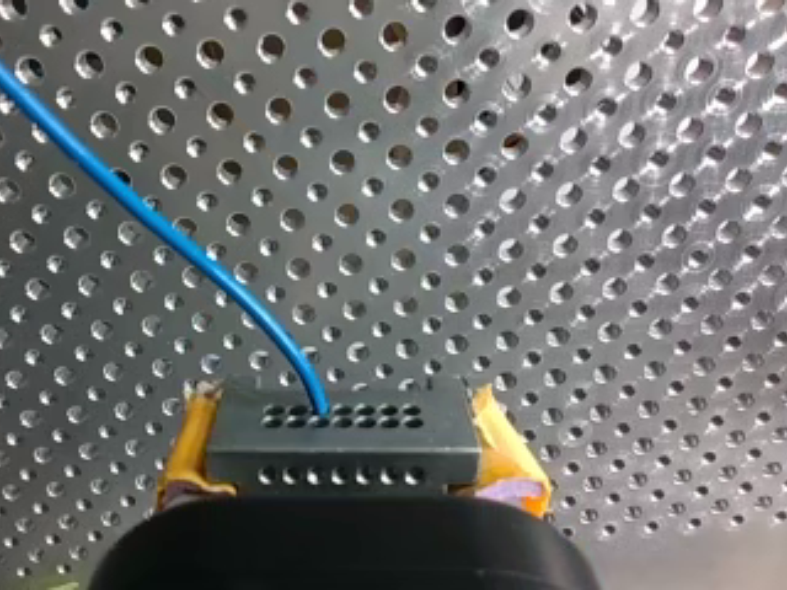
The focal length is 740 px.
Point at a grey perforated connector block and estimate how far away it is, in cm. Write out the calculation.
Location: (392, 446)
Endpoints: (212, 437), (475, 437)
Apparent span = 475 - 212 = 263 px
True span ≈ 4.0 cm
Depth = focal length · true span / apparent span = 740 · 4.0 / 263 = 11.3 cm
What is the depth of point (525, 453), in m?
0.118
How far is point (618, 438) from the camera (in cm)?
32.6
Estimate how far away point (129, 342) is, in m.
0.299
